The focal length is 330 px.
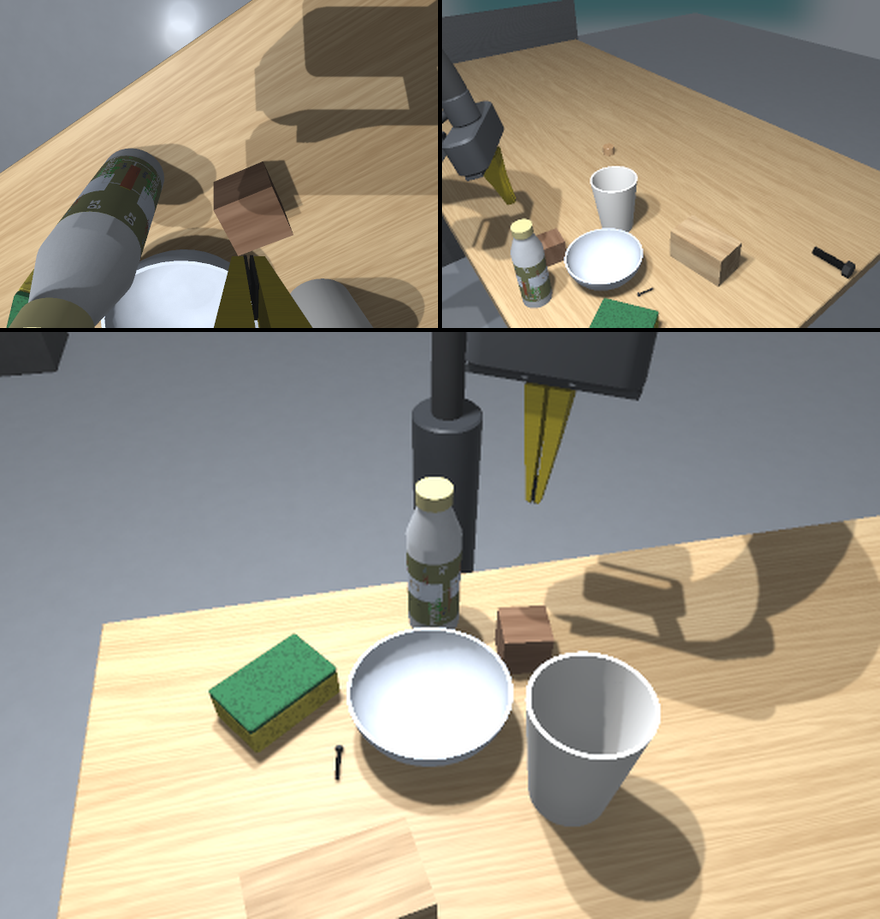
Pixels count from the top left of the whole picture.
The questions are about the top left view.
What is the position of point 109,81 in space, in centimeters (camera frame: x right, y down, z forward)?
(-38.3, -28.8, 114.4)

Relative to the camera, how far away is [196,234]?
0.277 metres

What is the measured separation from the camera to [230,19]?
0.211 metres

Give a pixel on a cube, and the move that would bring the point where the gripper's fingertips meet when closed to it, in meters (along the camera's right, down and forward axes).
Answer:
(250, 209), offset (0.010, -0.008, 0.101)

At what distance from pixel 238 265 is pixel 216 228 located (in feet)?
0.551

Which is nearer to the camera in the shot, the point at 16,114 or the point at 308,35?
the point at 308,35

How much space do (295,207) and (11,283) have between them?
0.261 m

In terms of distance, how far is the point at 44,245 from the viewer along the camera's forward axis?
0.151 metres

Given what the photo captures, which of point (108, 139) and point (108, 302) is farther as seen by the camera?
point (108, 139)

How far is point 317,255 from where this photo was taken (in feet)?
0.944

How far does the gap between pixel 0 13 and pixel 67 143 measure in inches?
43.55

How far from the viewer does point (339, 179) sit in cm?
25.8

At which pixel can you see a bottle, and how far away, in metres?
(95,245), 0.146 metres

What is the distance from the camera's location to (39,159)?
0.248 m

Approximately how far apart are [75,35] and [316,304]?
112.3 centimetres

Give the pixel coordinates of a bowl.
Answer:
[172,292]

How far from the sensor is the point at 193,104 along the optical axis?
23.3 centimetres

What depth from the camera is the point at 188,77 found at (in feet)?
0.739

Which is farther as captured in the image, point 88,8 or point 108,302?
point 88,8

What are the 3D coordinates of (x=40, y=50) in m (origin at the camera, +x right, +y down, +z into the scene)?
(-0.598, -0.380, 1.101)
